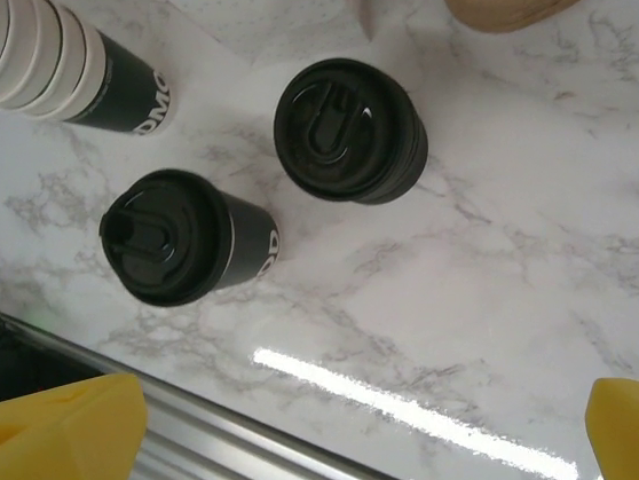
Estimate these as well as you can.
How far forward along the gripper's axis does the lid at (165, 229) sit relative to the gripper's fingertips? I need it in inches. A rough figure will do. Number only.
7
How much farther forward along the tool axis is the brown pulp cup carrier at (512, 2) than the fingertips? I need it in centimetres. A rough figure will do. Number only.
23
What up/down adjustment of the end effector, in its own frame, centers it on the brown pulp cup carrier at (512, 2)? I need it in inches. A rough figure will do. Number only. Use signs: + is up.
3
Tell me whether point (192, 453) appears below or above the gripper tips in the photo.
below
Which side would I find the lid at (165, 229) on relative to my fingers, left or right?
left
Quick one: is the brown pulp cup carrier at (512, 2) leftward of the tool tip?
no
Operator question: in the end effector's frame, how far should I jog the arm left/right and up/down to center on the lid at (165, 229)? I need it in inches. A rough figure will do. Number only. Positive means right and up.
-5, -2
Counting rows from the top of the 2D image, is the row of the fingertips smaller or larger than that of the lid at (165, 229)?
larger
